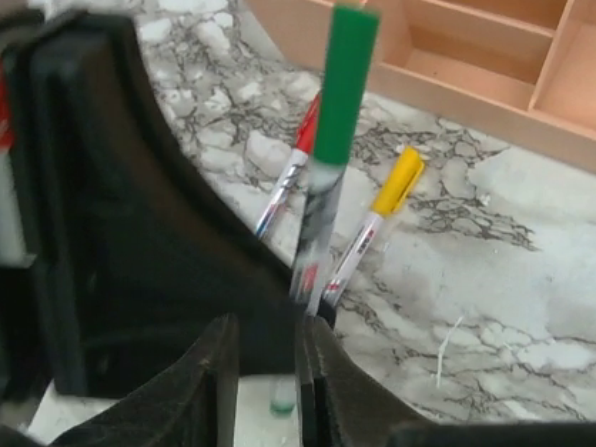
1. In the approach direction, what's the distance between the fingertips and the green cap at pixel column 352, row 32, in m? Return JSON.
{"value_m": 0.043}
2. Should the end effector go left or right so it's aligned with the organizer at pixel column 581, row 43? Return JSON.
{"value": "right"}
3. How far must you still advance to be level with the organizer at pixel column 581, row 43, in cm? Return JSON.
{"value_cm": 17.3}
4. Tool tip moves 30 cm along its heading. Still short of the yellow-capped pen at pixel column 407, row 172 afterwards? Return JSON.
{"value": false}
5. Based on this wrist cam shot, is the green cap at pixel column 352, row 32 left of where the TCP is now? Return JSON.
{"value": false}
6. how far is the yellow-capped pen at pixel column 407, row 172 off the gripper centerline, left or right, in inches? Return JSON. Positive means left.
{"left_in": -2.8}
